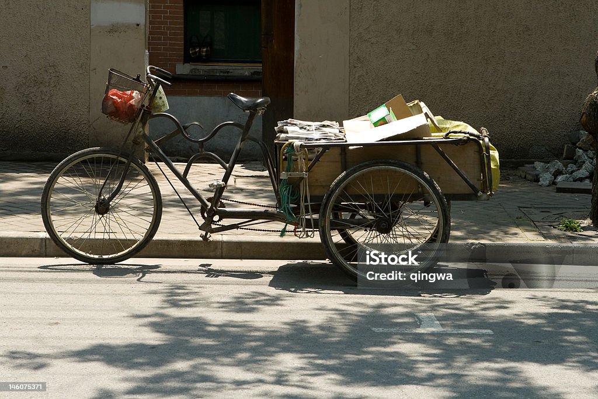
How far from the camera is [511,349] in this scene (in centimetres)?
904

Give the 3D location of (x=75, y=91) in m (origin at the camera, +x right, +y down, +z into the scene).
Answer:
(-3.01, -1.46, 22.01)

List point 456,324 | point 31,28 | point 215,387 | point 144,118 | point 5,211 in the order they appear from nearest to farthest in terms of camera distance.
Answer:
point 215,387 → point 456,324 → point 144,118 → point 5,211 → point 31,28

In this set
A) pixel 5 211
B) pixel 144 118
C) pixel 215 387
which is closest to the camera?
pixel 215 387

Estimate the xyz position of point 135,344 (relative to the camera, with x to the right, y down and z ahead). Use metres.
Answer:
(-0.89, 0.79, 8.92)

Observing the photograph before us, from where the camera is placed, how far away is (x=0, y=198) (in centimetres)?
1667

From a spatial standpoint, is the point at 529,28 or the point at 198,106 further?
the point at 198,106

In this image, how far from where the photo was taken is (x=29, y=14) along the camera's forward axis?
71.9 ft

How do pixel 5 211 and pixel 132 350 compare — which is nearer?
pixel 132 350

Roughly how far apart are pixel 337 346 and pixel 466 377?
1119mm

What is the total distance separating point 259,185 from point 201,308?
899cm

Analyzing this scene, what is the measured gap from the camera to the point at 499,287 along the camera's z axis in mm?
12056

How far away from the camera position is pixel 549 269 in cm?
1316

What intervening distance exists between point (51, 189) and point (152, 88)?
3.66 ft

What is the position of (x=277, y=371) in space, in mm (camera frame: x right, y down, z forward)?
(-107, 862, 8173)

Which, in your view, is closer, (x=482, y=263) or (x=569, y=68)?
(x=482, y=263)

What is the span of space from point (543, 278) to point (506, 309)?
2.02 meters

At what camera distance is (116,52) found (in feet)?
71.7

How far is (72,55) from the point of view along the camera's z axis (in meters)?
21.9

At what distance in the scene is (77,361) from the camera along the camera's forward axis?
8319 mm

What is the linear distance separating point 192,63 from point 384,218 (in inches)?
736

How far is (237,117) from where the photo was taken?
1146 inches

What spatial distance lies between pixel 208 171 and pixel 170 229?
6943 millimetres
